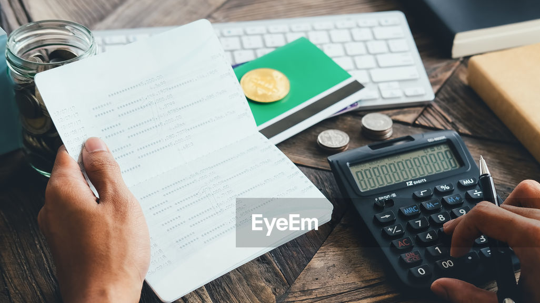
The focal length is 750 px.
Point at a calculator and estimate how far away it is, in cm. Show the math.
Location: (416, 204)
Opposite edges: (376, 142), (473, 282)
Apparent size = √((473 − 376)² + (282 − 142)²) = 170 px
Real size ≈ 11.9 cm
Depth = focal length × real size ÷ apparent size = 750 × 11.9 ÷ 170 = 52.5 cm
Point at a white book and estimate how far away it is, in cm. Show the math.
Location: (183, 151)
Opposite edges: (102, 54), (264, 252)
Apparent size = √((264 − 102)² + (252 − 54)²) = 256 px
Real size ≈ 17.2 cm
Depth = focal length × real size ÷ apparent size = 750 × 17.2 ÷ 256 = 50.4 cm
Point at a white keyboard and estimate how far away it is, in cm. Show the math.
Location: (339, 41)
Opposite edges: (93, 32), (422, 65)
Apparent size = √((422 − 93)² + (65 − 32)²) = 331 px
Real size ≈ 28.6 cm
Depth = focal length × real size ÷ apparent size = 750 × 28.6 ÷ 331 = 64.8 cm
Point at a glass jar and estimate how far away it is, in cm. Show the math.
Location: (34, 60)
Opposite edges: (31, 165), (50, 20)
Apparent size = √((50 − 31)² + (165 − 20)²) = 146 px
Real size ≈ 10.0 cm
Depth = focal length × real size ÷ apparent size = 750 × 10.0 ÷ 146 = 51.4 cm
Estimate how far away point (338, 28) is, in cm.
66.7
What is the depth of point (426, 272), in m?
0.481
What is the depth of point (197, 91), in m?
0.517
